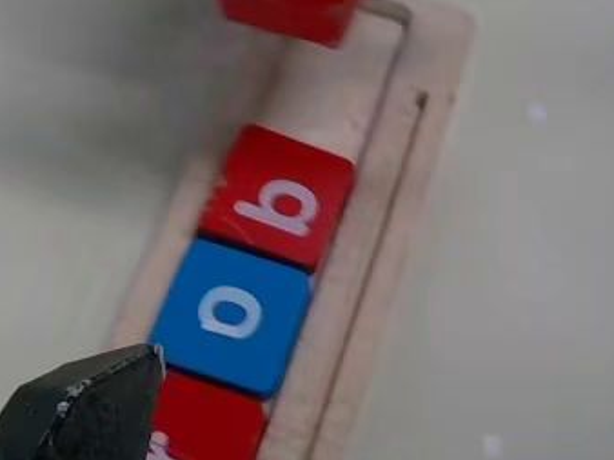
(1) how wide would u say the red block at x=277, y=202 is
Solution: about 1.2 in
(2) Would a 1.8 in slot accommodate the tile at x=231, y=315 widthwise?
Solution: yes
